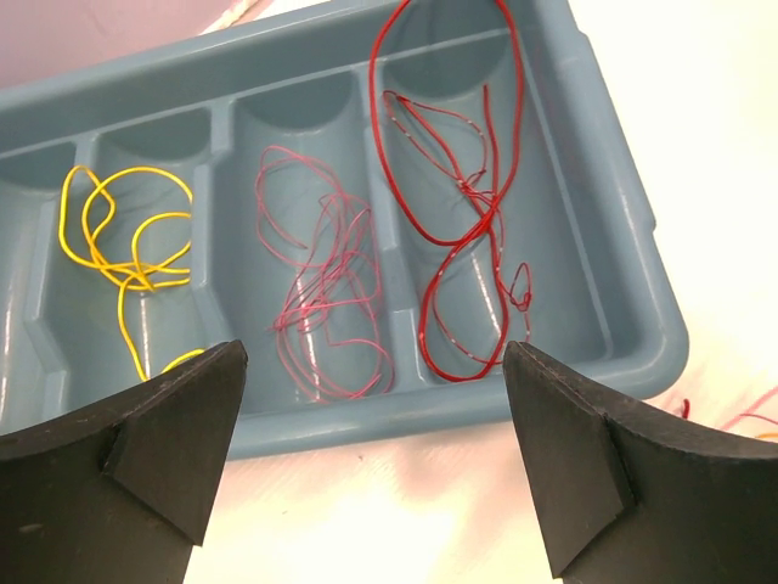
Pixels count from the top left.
For alignment with the teal plastic compartment tray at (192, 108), is a left correction of the hand required? Reply YES or NO.
Answer: YES
How much further along its pointing direction must the tool tip go to reach the level of the teal plastic compartment tray? Tell me briefly.
Answer: 27.5 centimetres.
